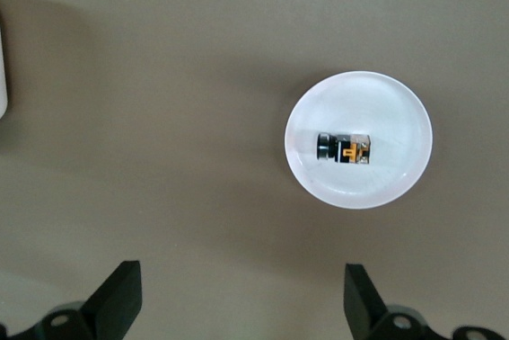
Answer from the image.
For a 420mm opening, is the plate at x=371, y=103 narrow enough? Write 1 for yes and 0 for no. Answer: 1
